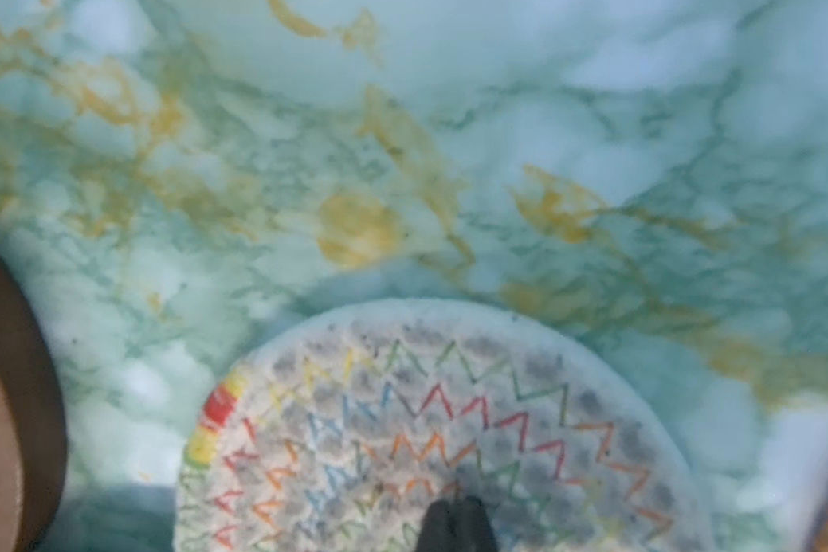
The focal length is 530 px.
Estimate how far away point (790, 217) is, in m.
0.082
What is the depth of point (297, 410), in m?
0.096
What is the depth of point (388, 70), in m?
0.087
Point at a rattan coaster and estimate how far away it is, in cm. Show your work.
Pixel: (398, 405)
Endpoints: (178, 504), (702, 510)
Span in the image = sqrt((702 - 178)^2 + (510 - 504)^2) = 524 px
Real span ≈ 9.7 cm
Distance = focal length * real span / span in the image = 530 * 9.7 / 524 = 9.8 cm
